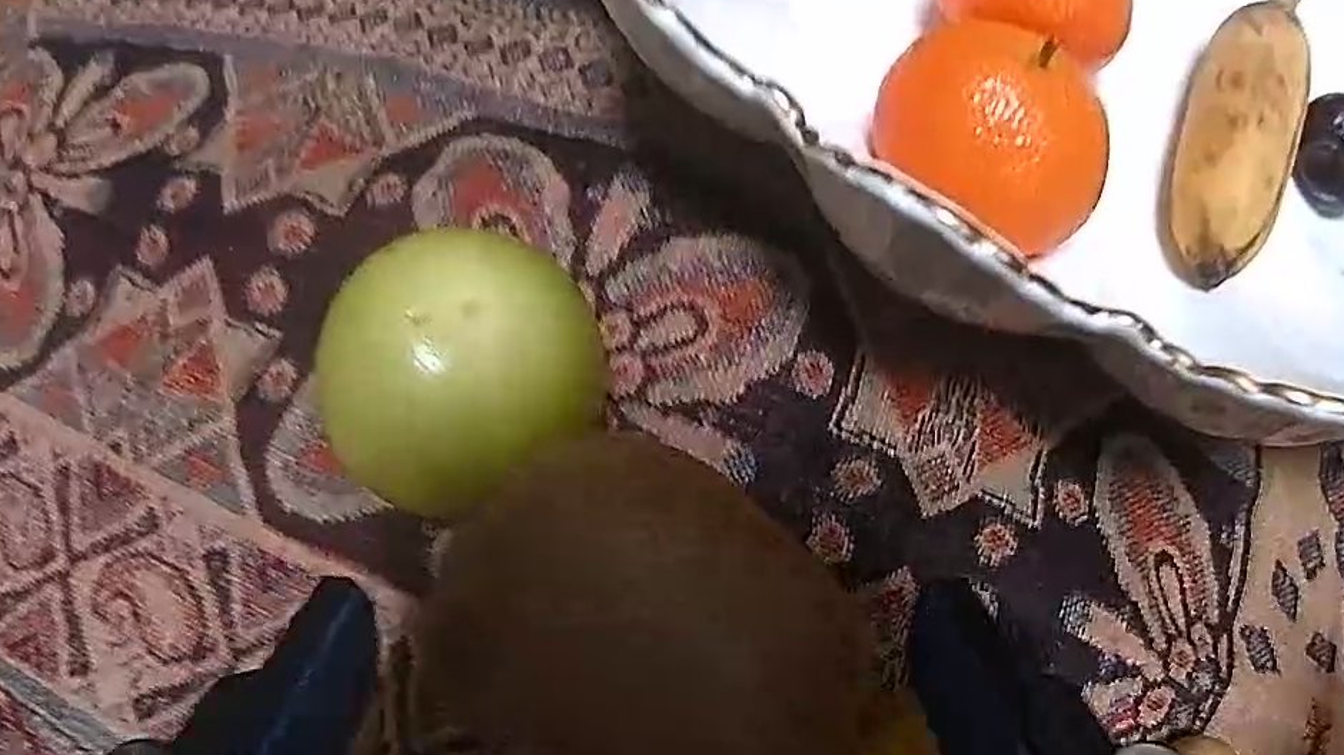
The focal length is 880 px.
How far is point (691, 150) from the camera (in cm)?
18.4
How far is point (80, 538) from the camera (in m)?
0.145
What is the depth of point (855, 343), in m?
0.168
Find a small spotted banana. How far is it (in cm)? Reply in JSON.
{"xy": [1240, 133], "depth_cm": 15.4}
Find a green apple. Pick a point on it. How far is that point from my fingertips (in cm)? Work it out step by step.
Where the fingertips would meet: at (640, 589), depth: about 13.1 cm
Green apple: at (461, 369), depth: about 12.4 cm
Ahead = object depth - fingertip depth = 12.4 - 13.1 = -0.7 cm
Right of the fingertips: about -2.6 cm
Down from the fingertips: about -3.3 cm
Straight-line distance = sqrt(ahead^2 + right^2 + down^2) = sqrt((-0.7)^2 + (-2.6)^2 + (-3.3)^2) = 4.3 cm
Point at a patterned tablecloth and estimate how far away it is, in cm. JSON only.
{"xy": [82, 276], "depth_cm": 16.7}
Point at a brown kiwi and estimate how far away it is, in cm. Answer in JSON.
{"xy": [646, 662], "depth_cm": 10.0}
